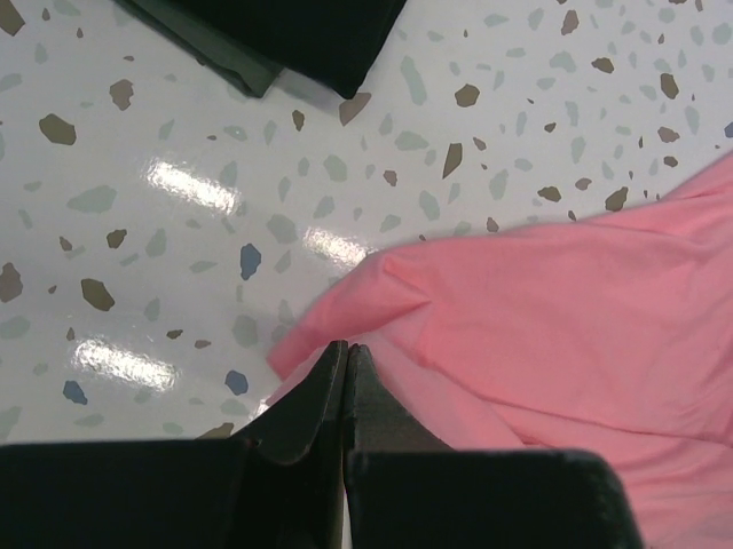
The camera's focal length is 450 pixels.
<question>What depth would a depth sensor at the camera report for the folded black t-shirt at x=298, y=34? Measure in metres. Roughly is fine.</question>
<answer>The depth is 0.24 m.</answer>
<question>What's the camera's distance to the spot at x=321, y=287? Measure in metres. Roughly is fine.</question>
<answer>It's 0.28 m away.</answer>
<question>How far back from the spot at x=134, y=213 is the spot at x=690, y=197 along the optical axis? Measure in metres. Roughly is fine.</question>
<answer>0.10 m more distance.</answer>
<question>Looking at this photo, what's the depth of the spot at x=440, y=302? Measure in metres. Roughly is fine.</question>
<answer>That's 0.30 m.</answer>
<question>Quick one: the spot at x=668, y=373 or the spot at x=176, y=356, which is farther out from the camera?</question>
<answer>It would be the spot at x=668, y=373.</answer>
